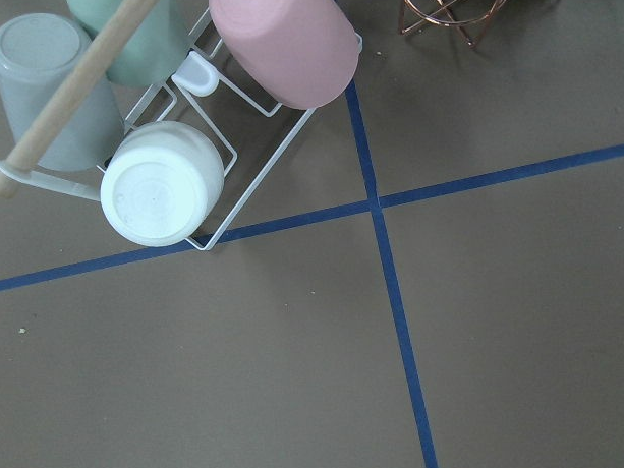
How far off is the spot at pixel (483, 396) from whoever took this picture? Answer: 39cm
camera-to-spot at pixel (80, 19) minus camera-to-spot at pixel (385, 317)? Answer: -11cm
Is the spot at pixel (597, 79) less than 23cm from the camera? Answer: nope
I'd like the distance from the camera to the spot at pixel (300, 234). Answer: 41cm
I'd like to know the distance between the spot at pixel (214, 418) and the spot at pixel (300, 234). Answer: 18cm
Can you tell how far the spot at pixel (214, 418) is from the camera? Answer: 41cm
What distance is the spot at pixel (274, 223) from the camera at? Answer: 41cm
